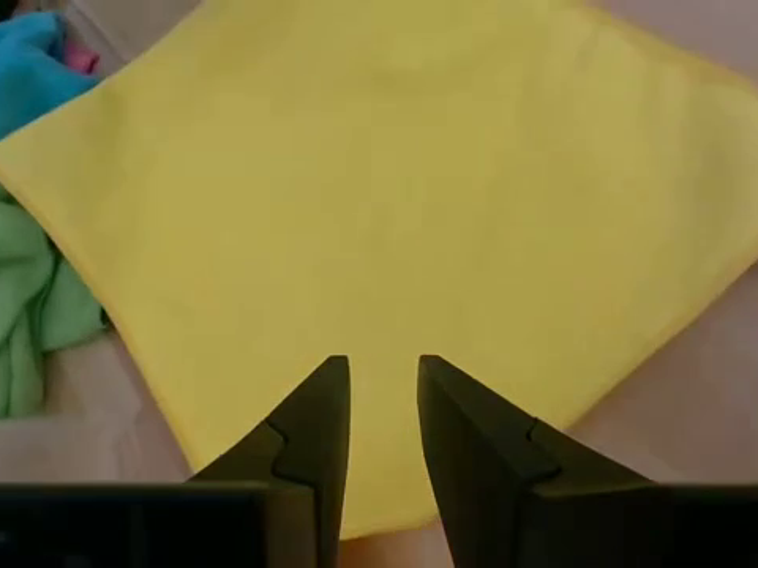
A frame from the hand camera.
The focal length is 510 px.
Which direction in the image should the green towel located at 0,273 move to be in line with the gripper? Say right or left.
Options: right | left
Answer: right
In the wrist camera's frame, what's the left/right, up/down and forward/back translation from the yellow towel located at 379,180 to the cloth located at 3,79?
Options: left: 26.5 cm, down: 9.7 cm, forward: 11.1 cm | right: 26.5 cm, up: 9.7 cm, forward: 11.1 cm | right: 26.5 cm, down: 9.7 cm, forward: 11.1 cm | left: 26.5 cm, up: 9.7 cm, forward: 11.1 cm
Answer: left: 26.5 cm, up: 9.7 cm, forward: 11.1 cm
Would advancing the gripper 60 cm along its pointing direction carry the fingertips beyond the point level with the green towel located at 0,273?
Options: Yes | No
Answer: Yes
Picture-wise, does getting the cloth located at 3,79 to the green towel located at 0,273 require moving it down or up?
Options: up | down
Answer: down
